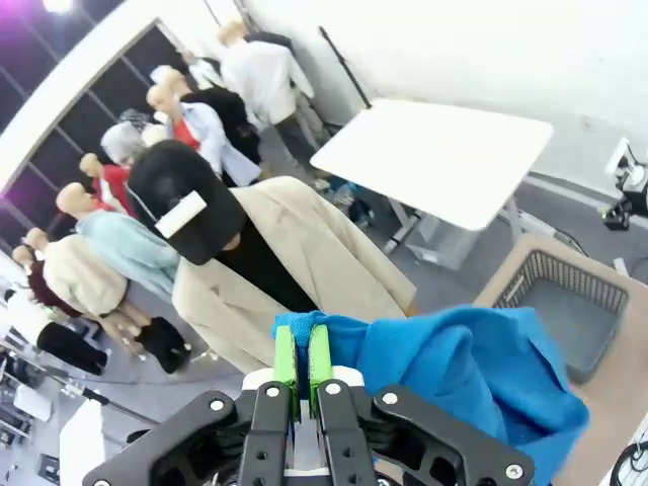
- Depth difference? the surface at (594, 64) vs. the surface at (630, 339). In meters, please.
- 0.55 m
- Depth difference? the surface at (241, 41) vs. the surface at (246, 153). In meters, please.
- 0.41 m
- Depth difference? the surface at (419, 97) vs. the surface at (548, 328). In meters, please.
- 1.73 m
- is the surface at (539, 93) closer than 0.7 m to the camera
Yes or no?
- no
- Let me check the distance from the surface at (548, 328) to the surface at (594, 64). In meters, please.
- 1.30 m
